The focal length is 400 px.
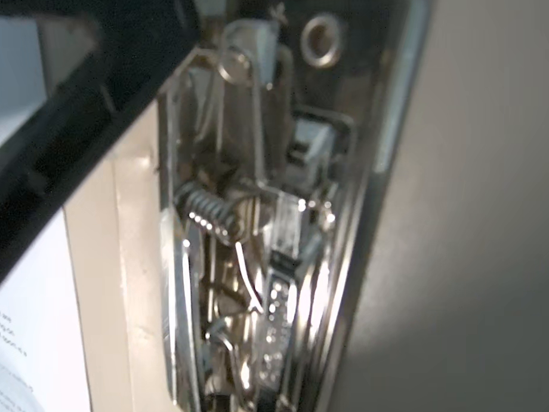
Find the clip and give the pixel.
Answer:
[271,230]

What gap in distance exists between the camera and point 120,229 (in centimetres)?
9.7

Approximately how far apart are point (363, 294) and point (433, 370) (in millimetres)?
14

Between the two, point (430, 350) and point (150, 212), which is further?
point (150, 212)

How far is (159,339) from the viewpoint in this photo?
103 millimetres

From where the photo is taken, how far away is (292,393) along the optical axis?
80 millimetres

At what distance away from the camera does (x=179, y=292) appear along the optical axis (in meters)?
0.088

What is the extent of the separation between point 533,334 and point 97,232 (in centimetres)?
9.2

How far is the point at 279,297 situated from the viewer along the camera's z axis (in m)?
0.073

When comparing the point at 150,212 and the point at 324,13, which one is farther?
the point at 150,212

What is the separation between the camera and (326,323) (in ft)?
0.233

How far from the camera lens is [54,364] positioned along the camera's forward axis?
0.142 metres

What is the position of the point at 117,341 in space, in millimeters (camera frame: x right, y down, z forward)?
(-48, 39, 113)

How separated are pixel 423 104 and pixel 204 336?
0.059 metres

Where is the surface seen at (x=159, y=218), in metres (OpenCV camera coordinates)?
(-0.027, 0.003, 0.089)

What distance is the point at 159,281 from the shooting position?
96 millimetres

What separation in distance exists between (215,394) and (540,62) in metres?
0.078

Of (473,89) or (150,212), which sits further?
(150,212)
